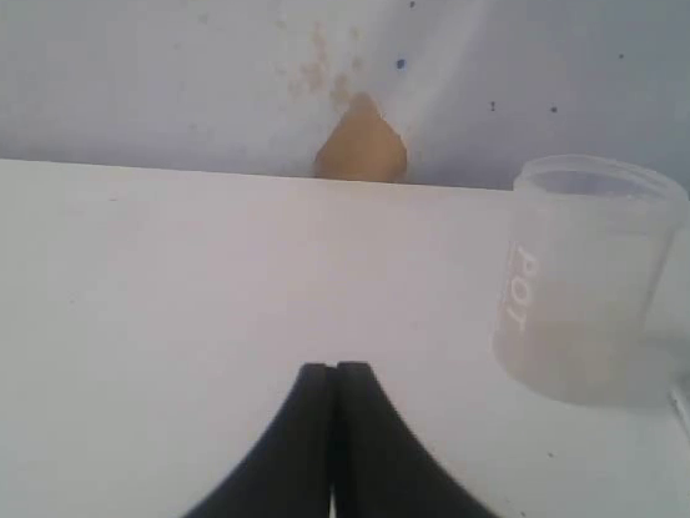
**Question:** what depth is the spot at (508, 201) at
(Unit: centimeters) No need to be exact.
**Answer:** roughly 66 cm

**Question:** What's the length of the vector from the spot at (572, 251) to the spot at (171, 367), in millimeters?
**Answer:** roughly 254 mm

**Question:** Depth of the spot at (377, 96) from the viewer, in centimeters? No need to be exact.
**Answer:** roughly 65 cm

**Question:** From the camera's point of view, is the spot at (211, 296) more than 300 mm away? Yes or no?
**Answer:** yes

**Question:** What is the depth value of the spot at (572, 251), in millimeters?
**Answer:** roughly 359 mm

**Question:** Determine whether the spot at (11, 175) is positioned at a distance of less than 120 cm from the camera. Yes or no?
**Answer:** yes

